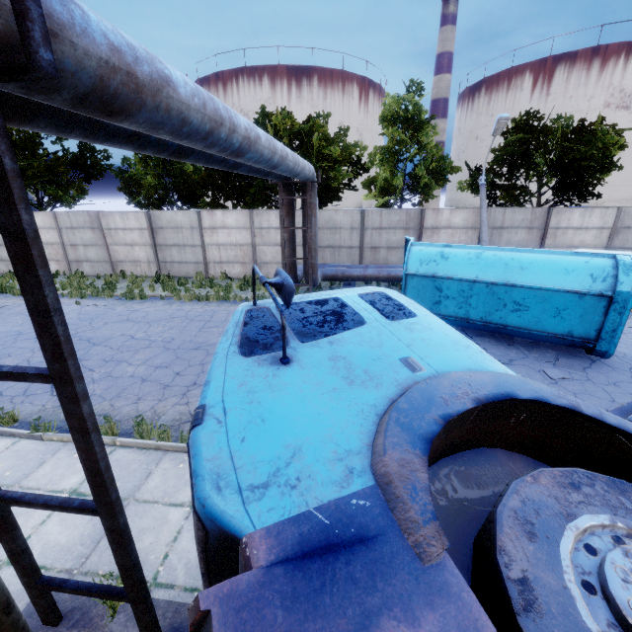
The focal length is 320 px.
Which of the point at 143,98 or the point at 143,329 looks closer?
the point at 143,98

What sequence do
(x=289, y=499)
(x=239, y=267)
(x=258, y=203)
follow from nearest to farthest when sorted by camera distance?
(x=289, y=499) → (x=239, y=267) → (x=258, y=203)

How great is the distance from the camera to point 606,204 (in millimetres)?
67062

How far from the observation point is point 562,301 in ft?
27.2

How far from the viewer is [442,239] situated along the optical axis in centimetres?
1588

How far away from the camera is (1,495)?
7.73ft

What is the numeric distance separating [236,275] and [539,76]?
8510 centimetres

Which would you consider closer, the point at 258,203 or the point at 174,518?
the point at 174,518

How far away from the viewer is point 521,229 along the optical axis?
15273 millimetres

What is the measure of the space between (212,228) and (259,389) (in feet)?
55.2

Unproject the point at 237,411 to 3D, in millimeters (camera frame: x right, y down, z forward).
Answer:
(-463, 562, 1862)

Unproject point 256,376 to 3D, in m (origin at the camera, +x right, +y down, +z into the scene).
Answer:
(-0.40, 0.41, 2.13)

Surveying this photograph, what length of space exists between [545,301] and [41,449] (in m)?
11.9

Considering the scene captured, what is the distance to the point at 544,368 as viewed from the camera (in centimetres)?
817

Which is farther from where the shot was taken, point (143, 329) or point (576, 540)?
point (143, 329)

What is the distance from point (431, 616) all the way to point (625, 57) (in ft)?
313

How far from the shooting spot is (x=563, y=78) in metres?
63.9

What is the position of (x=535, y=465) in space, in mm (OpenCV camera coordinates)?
(1526, 1039, 2195)

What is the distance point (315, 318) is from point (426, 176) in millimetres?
18713

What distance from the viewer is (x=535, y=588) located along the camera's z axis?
126 cm

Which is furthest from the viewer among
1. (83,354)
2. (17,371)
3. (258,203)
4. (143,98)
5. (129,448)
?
(258,203)

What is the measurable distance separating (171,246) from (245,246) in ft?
14.2

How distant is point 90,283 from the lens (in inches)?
642
